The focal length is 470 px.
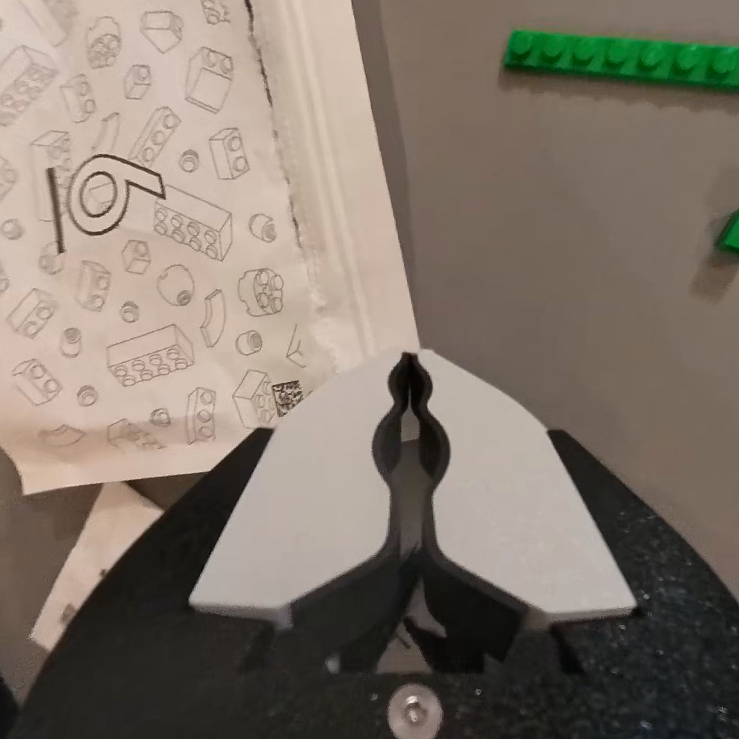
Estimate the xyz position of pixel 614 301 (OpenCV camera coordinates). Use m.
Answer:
(0.068, -0.018, 0.124)

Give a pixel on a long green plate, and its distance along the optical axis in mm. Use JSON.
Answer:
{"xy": [643, 63], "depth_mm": 113}

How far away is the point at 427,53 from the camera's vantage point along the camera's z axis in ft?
0.45

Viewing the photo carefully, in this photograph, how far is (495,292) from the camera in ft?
0.45

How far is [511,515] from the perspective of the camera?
75 millimetres

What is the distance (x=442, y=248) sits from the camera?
0.463 feet

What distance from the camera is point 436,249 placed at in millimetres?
142

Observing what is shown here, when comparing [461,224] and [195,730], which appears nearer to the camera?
[195,730]

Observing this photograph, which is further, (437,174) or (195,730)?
(437,174)

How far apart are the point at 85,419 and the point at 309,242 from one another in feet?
0.33

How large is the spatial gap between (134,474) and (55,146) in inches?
4.57

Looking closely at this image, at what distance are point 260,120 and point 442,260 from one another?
0.07 m

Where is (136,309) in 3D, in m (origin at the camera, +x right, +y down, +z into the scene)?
(-0.077, -0.020, 0.167)

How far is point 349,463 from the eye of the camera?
0.09 meters

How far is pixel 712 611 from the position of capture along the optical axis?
58mm

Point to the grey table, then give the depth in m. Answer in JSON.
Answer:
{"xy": [577, 283], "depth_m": 0.127}

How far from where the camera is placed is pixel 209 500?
0.268 feet

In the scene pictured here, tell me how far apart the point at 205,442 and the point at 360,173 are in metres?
0.10
